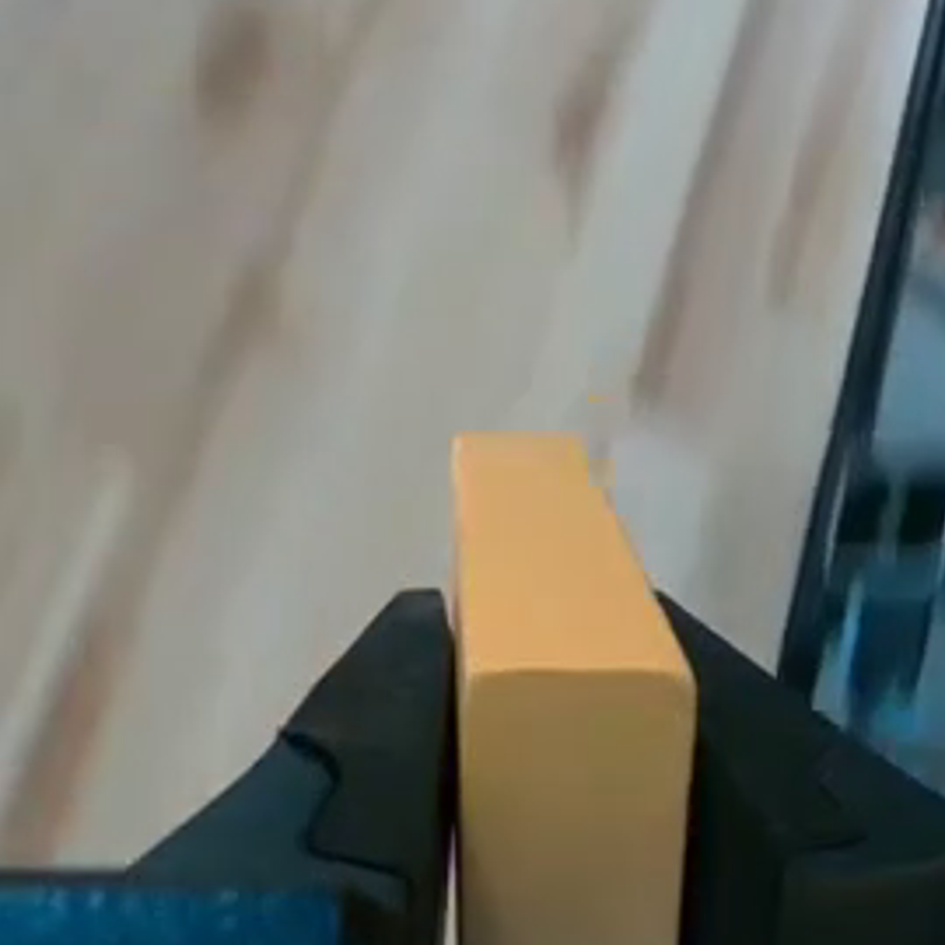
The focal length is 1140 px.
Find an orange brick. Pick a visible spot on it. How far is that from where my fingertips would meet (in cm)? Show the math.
Where the fingertips would meet: pixel (532, 653), depth ≈ 11.0 cm
Orange brick: pixel (565, 733), depth ≈ 7.5 cm
Ahead = object depth - fingertip depth = 7.5 - 11.0 = -3.5 cm
Right of the fingertips ≈ -0.1 cm
Down from the fingertips ≈ -0.1 cm
Straight-line distance = √(ahead² + right² + down²) = √((-3.5)² + (-0.1)² + (-0.1)²) = 3.5 cm
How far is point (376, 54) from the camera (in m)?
0.32
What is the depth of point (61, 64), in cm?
27.2
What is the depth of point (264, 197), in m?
0.30
